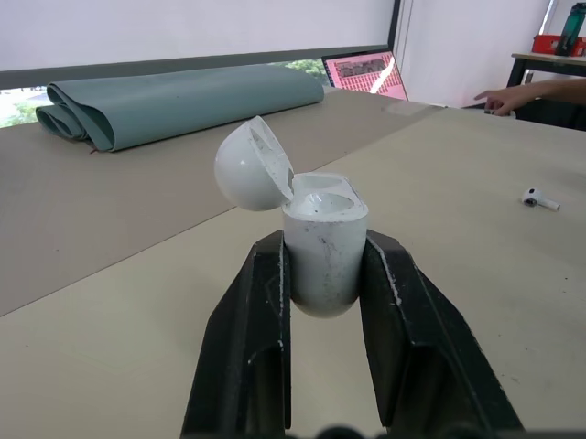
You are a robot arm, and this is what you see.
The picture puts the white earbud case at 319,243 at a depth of 0.08 meters.
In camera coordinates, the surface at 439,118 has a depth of 0.57 meters.
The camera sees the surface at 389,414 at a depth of 0.07 meters.
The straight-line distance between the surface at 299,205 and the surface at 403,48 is 1.38 meters.
